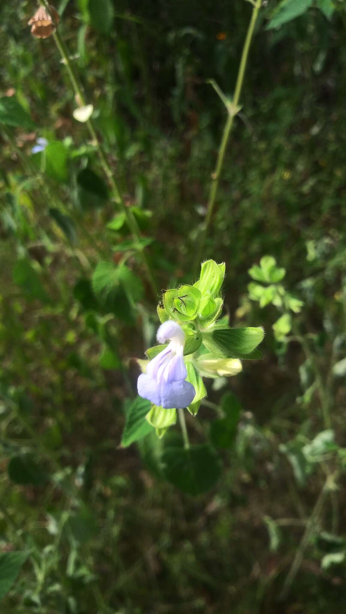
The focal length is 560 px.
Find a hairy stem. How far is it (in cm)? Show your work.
Position in the image: (183, 428)
Opposite edges: (180, 409), (188, 449)
Size in pixels = sqrt((188 - 180)^2 + (449 - 409)^2) = 41 px
Real size ≈ 1.3 cm
Distance from the camera = focal length * real size / size in pixels = 560 * 1.3 / 41 = 17.8 cm
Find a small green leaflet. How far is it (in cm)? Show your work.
Position in the image: (137, 422)
Opposite edges: (127, 447), (143, 398)
Size in pixels = sqrt((143 - 127)^2 + (447 - 398)^2) = 52 px
Real size ≈ 1.5 cm
Distance from the camera = focal length * real size / size in pixels = 560 * 1.5 / 52 = 16.2 cm
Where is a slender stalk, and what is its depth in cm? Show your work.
Position in the image: (306, 536)
Opposite edges: (282, 598), (331, 476)
Size in pixels = sqrt((331 - 282)^2 + (598 - 476)^2) = 131 px
Real size ≈ 6.2 cm
Distance from the camera = focal length * real size / size in pixels = 560 * 6.2 / 131 = 26.5 cm
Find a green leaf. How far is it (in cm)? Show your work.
Position in the image: (234, 341)
Opposite edges: (204, 342), (262, 339)
Size in pixels = sqrt((262 - 204)^2 + (342 - 339)^2) = 58 px
Real size ≈ 1.4 cm
Distance from the camera = focal length * real size / size in pixels = 560 * 1.4 / 58 = 13.5 cm
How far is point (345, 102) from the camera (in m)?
0.314
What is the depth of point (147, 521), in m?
0.313
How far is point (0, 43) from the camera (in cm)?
27.6
